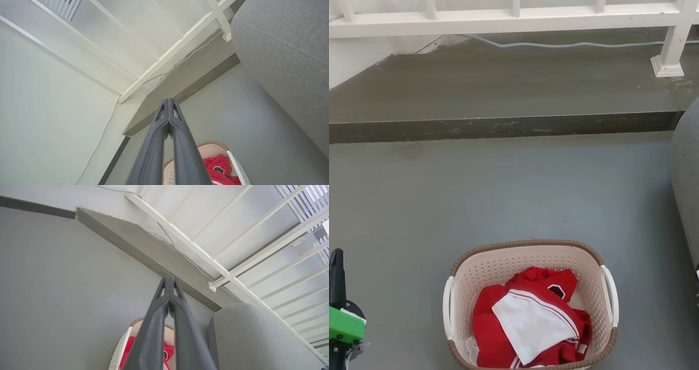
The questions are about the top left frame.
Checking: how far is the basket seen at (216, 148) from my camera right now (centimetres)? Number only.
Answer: 39.1
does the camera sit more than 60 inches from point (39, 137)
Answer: No
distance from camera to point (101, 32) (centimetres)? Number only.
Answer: 84.4
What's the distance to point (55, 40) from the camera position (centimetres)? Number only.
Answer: 72.7
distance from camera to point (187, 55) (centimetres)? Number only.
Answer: 93.5
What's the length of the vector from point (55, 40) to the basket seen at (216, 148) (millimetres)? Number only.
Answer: 1012
